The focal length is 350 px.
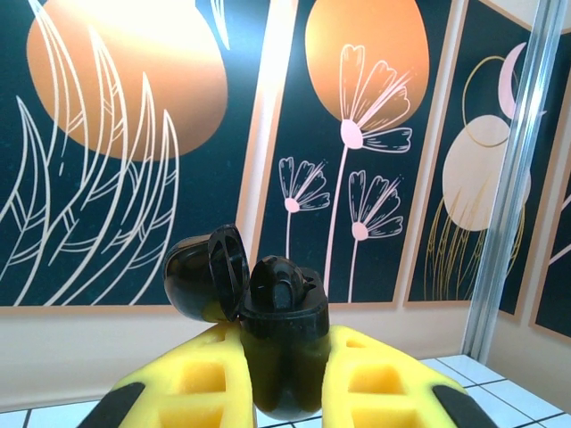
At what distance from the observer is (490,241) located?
80.3 centimetres

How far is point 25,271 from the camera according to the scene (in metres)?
0.42

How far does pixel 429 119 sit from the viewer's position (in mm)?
670

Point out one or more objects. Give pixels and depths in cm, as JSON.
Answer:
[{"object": "flowered wall", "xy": [116, 134], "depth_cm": 44.2}, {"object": "black charging case", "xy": [280, 334], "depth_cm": 7.1}]

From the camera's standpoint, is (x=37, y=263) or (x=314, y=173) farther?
(x=314, y=173)

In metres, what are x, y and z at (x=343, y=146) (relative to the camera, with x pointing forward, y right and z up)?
(0.593, 0.100, 0.117)

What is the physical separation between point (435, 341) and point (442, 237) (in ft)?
0.78

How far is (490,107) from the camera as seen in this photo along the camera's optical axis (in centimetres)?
74.3

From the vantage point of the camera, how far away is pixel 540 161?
2.465 feet

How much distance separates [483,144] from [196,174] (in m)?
0.61

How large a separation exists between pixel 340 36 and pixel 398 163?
9.62 inches

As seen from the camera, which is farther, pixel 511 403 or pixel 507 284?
pixel 507 284

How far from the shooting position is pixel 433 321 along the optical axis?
76.8 cm

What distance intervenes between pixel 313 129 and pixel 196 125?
0.608ft

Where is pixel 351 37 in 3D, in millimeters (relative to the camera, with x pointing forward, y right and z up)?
(567, 109, 288)

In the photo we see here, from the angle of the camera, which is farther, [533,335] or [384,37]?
[533,335]

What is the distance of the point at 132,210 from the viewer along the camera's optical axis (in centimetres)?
46.4

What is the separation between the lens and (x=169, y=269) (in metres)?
0.08
